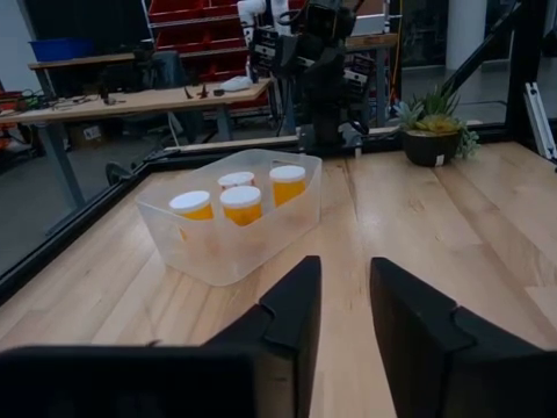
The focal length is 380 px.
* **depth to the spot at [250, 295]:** 14.9 inches
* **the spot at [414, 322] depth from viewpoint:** 2.7 inches
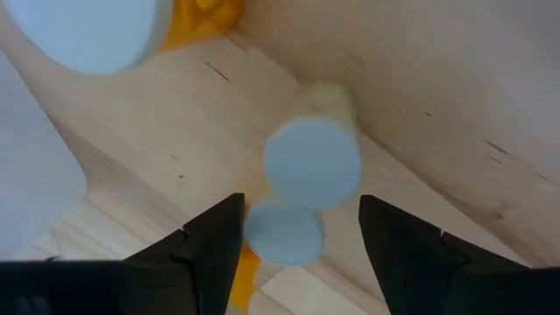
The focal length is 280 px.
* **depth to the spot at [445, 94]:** 4.9 inches
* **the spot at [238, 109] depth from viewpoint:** 5.9 inches
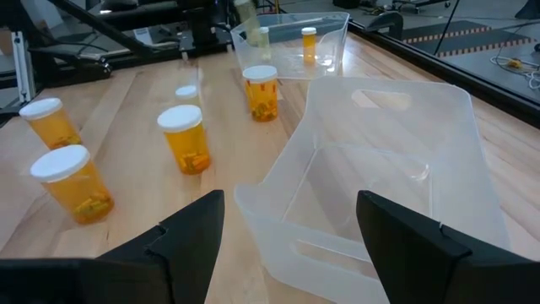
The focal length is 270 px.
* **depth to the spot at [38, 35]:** 21.6 inches
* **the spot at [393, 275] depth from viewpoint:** 3.2 inches
